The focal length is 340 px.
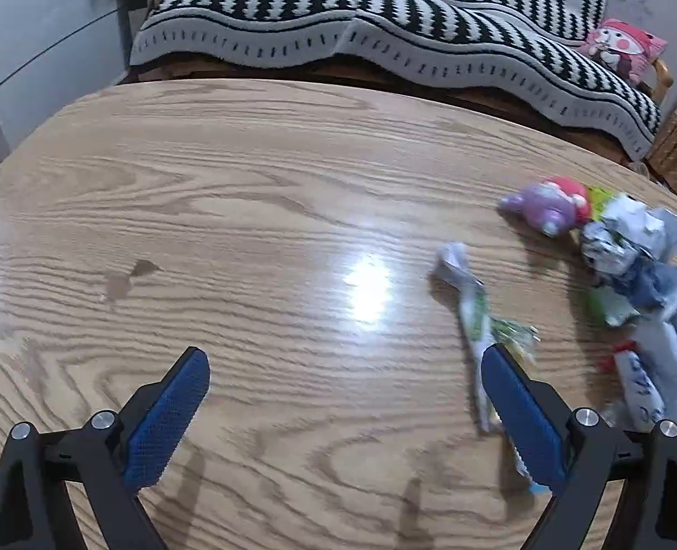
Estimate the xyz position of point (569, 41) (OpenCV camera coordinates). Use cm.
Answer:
(93.2, -91.7, 86.8)

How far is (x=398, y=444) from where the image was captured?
0.152 meters

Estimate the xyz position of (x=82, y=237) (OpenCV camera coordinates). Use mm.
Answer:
(-189, -24, 197)

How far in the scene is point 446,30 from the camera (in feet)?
2.035

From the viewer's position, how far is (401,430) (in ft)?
0.513

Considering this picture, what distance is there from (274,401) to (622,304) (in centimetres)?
24.7

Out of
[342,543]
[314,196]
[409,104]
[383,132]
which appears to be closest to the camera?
[342,543]

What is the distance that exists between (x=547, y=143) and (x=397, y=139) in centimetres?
21.8

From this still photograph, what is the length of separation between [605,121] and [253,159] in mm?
1029

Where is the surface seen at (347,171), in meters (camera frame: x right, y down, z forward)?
(0.007, -0.082, 0.261)

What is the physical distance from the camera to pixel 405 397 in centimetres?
16.6

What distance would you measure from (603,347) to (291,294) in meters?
0.227

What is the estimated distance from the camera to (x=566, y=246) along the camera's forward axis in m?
0.244

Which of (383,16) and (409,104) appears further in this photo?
(383,16)

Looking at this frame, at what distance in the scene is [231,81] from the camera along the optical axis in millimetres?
338

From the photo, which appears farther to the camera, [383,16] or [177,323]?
[383,16]

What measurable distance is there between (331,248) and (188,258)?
93mm

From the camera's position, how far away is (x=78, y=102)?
30.9 centimetres

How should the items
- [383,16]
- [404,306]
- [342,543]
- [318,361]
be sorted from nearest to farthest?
[342,543] < [318,361] < [404,306] < [383,16]

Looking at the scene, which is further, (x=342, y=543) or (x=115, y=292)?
(x=115, y=292)

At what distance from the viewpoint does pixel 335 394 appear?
164 millimetres

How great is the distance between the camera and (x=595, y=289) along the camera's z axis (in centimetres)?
20.5

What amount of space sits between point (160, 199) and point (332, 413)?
192 mm
